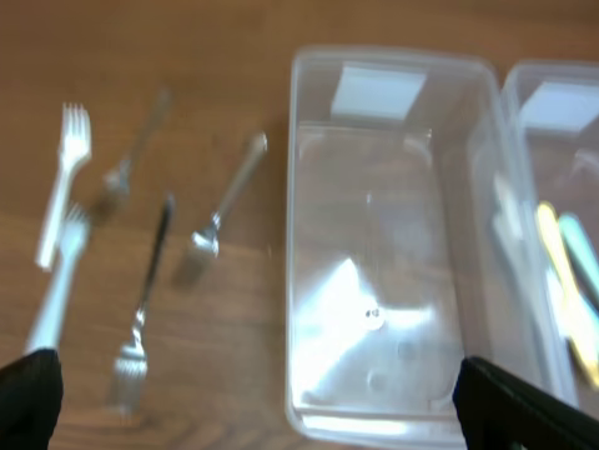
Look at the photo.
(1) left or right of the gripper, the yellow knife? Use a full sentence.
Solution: Relative to the end effector, the yellow knife falls on the right.
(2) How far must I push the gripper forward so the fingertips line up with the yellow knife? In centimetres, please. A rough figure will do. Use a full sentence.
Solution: The forward offset of the yellow knife from the gripper's fingertips along the gripper's axis is 22 centimetres.
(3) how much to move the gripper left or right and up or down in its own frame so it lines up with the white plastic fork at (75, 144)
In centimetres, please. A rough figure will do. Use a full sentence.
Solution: The in-plane displacement from the gripper axis to the white plastic fork at (75, 144) amounts to 20 centimetres to the left and 4 centimetres down.
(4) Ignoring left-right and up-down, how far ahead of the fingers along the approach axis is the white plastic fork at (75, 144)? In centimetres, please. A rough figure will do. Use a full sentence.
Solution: The approach-axis offset between the TCP and the white plastic fork at (75, 144) is 35 centimetres.
